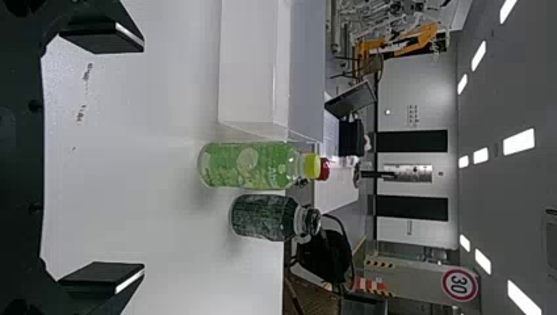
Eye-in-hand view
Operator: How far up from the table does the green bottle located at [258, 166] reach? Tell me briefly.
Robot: Its top is 14.8 centimetres up.
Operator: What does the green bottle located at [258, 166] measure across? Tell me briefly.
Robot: About 5.9 centimetres, judging by the image.
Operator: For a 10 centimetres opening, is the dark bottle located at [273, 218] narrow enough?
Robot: yes
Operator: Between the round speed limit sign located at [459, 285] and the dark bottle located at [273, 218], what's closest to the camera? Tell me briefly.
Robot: The dark bottle is the nearer one.
